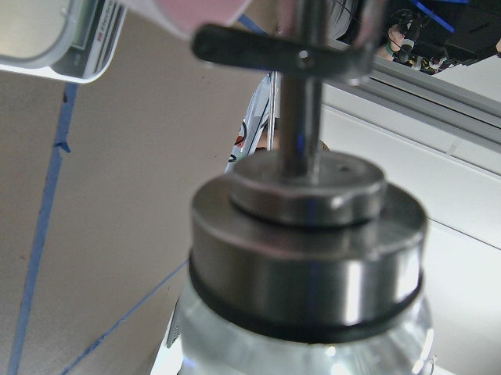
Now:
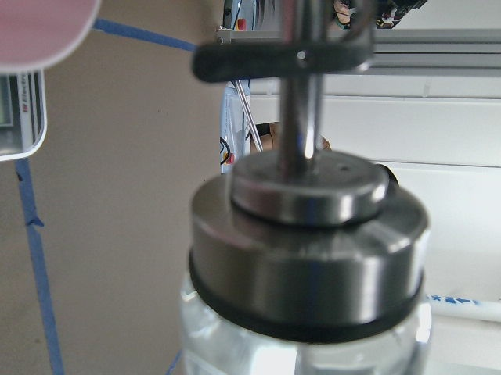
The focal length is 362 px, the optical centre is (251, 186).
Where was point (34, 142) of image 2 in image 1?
[94, 72]
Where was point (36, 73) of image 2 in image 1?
[121, 6]
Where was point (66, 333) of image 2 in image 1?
[49, 258]
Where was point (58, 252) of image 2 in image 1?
[70, 180]
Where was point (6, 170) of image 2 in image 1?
[56, 88]
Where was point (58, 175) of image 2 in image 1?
[97, 108]
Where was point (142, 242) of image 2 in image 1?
[142, 195]
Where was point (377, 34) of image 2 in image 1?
[428, 82]
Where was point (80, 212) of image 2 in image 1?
[102, 149]
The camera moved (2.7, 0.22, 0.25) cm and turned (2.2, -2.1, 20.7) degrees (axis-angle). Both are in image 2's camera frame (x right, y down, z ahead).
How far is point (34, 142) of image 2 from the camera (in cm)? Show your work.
Same point in image 1: (94, 72)
Lens distortion: small
With the camera's turn undone = (94, 72) rotated by (-2.2, 2.1, -20.7) degrees = (84, 147)
Parallax in x = 84 - 34 = 50 px
Pixels from centre = 84 - 251 = -167 px
Depth = (focal length * move right - pixels from centre * move ahead) / parallax = (362 * 2.7 - (-167) * 0.25) / 50 = (977.4 - (-41.75)) / 50 = 1019.15 / 50 = 20.4 cm
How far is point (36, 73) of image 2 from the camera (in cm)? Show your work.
Same point in image 1: (121, 6)
Lens distortion: small
With the camera's turn undone = (121, 6) rotated by (-2.2, 2.1, -20.7) degrees = (87, 78)
Parallax in x = 87 - 36 = 51 px
Pixels from centre = 87 - 251 = -164 px
Depth = (focal length * move right - pixels from centre * move ahead) / parallax = (362 * 2.7 - (-164) * 0.25) / 51 = (977.4 - (-41)) / 51 = 1018.4 / 51 = 20.0 cm
